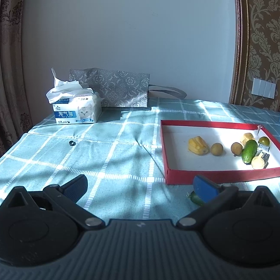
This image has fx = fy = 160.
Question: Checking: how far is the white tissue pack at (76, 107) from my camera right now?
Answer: Somewhere near 0.415 m.

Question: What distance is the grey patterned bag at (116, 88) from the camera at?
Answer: It's about 0.521 m away.

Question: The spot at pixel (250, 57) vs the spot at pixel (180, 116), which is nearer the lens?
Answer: The spot at pixel (180, 116) is the nearer one.

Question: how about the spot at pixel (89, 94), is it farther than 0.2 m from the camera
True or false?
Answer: true

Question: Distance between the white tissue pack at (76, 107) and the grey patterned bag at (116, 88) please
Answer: ~0.167 m

